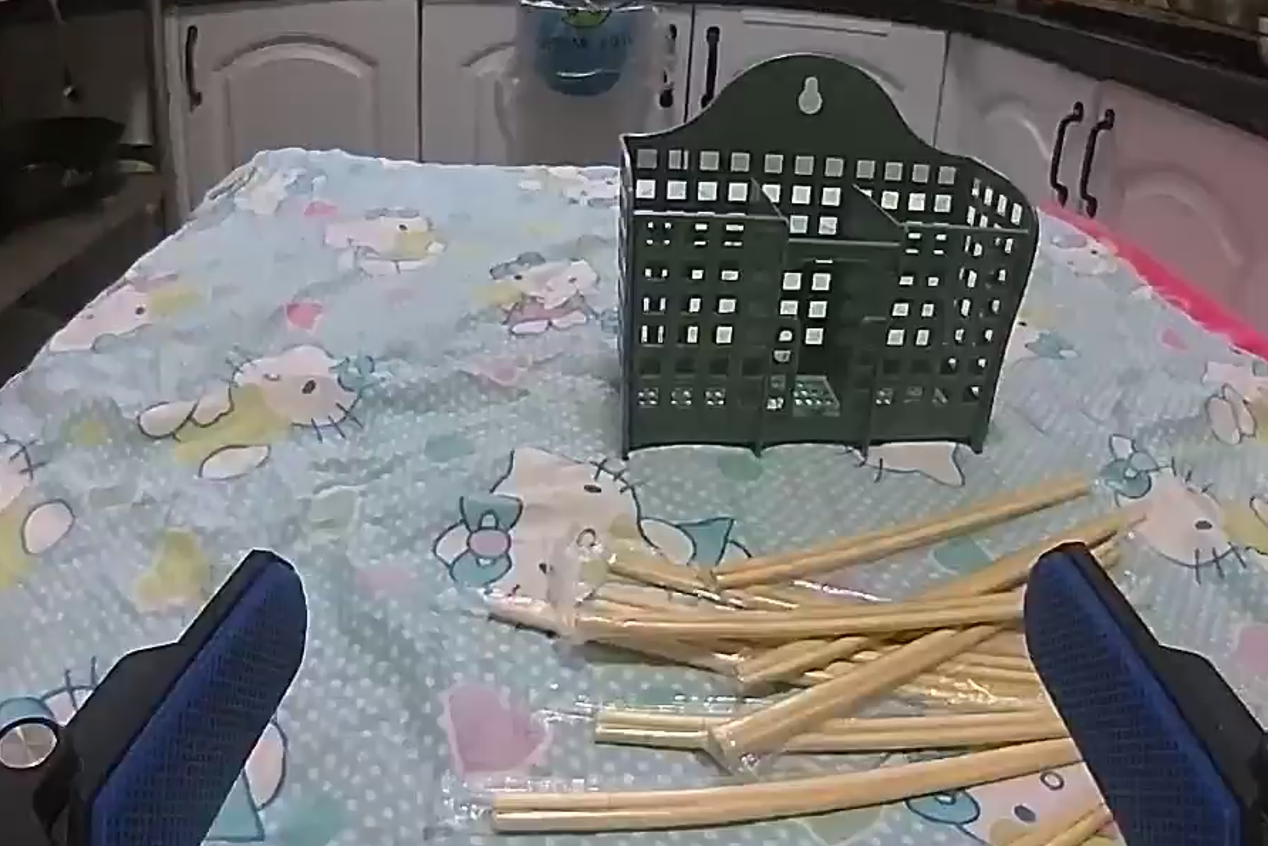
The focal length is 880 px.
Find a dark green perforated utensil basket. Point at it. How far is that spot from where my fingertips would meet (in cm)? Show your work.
Where the fingertips would meet: at (649, 557), depth: about 13.1 cm
Dark green perforated utensil basket: at (822, 277), depth: about 36.1 cm
Forward = object depth - fingertip depth = 36.1 - 13.1 = 23.0 cm
Right of the fingertips: about 7.2 cm
Down from the fingertips: about -5.6 cm
Straight-line distance = sqrt(forward^2 + right^2 + down^2) = sqrt(23.0^2 + 7.2^2 + (-5.6)^2) = 24.7 cm
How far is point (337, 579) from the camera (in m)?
0.280
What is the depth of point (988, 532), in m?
0.333
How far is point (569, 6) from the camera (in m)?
1.122
